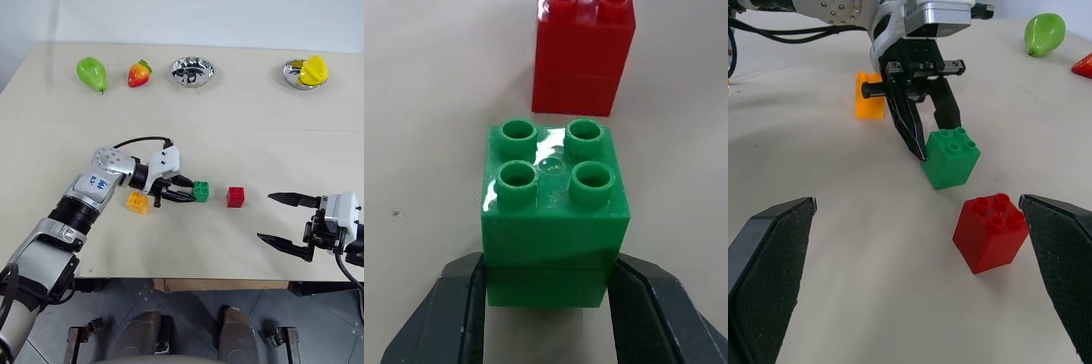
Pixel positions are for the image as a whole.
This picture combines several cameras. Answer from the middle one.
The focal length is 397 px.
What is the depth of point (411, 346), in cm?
6.5
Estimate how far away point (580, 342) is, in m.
0.107
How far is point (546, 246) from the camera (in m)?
0.093
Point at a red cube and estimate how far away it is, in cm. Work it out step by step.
Position in the image: (582, 60)
Endpoints: (536, 53), (627, 59)
Apparent size = √((627 - 536)² + (59 - 53)²) = 91 px
Real size ≈ 3.4 cm
Distance = focal length × real size / apparent size = 397 × 3.4 / 91 = 14.8 cm
